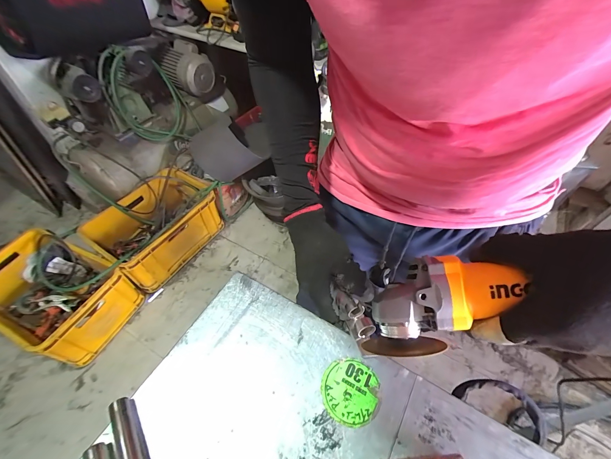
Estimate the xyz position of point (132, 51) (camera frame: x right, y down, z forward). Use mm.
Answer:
(-784, -805, 1249)

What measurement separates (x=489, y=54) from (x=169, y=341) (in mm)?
1421

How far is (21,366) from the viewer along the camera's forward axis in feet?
3.75

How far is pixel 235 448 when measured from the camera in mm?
280

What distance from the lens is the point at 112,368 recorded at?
1.12 m

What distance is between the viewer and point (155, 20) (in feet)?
5.17

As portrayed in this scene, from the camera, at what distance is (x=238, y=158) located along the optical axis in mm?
1662

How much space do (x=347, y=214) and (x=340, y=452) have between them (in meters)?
0.32

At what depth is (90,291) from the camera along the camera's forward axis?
4.157 feet

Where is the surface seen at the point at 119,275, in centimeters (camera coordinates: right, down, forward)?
(-75.9, 18.8, 113.0)

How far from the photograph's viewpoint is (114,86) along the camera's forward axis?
126.5 cm

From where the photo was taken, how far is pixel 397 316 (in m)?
0.27

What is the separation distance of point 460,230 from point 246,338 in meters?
0.34

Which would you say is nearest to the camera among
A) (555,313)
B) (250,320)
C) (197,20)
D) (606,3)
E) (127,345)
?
(606,3)

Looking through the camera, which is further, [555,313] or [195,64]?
[195,64]

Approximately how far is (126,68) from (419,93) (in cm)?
149.6

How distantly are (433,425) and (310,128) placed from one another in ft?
1.29

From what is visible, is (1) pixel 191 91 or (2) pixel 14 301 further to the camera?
(1) pixel 191 91

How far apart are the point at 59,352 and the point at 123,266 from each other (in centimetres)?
35.3

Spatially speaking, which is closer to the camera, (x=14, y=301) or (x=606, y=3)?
(x=606, y=3)

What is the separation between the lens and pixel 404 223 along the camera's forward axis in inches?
16.77

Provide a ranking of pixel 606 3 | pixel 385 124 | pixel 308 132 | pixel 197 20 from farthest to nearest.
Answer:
pixel 197 20 → pixel 308 132 → pixel 385 124 → pixel 606 3

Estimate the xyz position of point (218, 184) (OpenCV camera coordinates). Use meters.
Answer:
(-0.458, -0.236, 1.459)
